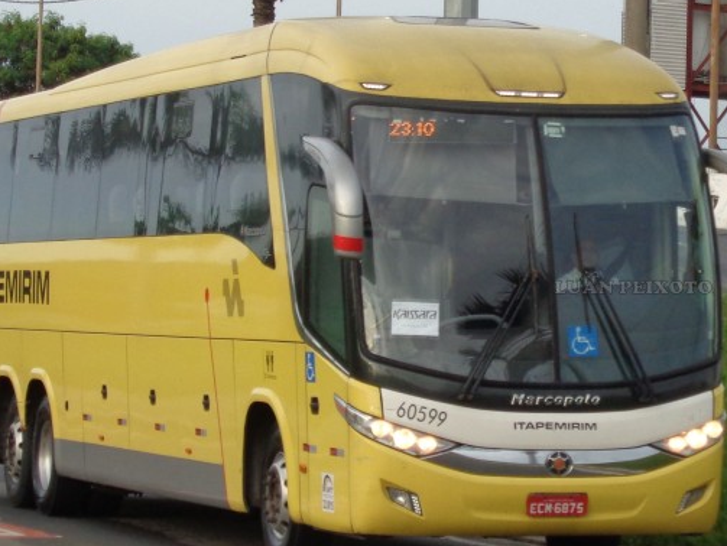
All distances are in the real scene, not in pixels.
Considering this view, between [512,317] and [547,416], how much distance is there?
625 mm

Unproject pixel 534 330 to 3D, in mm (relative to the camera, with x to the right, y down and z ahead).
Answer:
(1010, 338, 12238)

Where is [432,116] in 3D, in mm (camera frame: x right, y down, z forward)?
(424, -957, 12618)

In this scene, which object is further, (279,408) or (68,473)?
(68,473)

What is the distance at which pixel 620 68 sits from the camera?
13.2 meters

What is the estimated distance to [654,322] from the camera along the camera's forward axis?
41.0 feet

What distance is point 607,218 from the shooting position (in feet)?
41.3

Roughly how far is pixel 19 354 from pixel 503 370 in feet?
27.4

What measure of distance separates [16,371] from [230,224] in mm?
5837

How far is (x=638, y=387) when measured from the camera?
12318 millimetres

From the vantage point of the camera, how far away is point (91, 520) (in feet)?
60.1

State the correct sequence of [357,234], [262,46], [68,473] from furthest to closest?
[68,473] → [262,46] → [357,234]

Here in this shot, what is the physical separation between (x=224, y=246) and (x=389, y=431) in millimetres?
2837

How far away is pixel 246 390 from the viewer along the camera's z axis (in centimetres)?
1391

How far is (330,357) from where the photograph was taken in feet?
40.9

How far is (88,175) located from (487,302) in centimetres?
629

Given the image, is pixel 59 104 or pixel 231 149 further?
pixel 59 104

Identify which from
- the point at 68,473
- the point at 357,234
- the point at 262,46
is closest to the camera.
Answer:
the point at 357,234

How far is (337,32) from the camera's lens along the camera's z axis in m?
13.3

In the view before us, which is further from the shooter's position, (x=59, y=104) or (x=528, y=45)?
(x=59, y=104)

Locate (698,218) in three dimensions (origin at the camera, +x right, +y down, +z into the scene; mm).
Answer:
(2090, -338, 12889)

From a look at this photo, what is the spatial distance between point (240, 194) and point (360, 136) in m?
1.85

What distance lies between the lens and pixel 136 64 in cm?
1704
